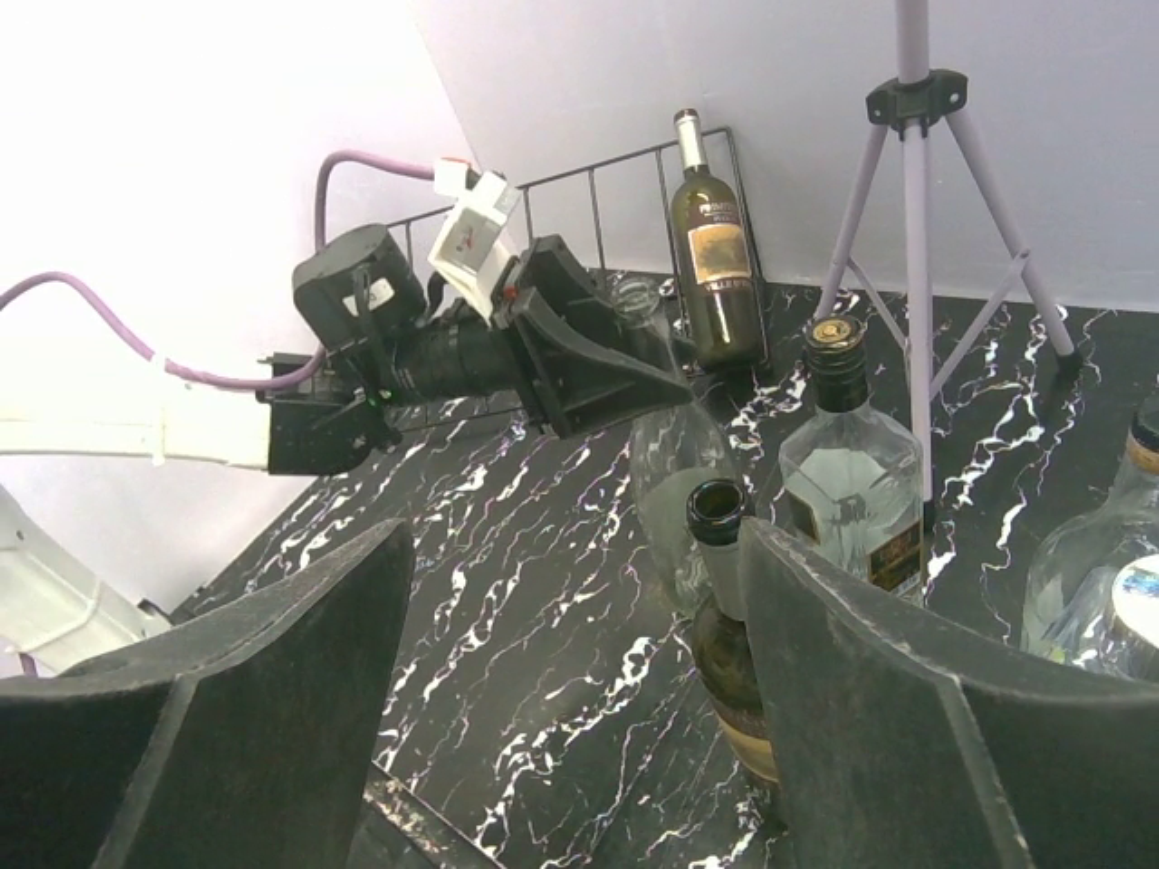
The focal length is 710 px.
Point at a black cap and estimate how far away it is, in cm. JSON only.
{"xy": [718, 502], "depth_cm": 30.0}
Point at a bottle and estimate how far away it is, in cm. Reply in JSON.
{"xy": [718, 290], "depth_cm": 74.7}
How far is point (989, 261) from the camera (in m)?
0.731
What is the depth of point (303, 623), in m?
0.091
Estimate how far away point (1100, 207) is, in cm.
64.0
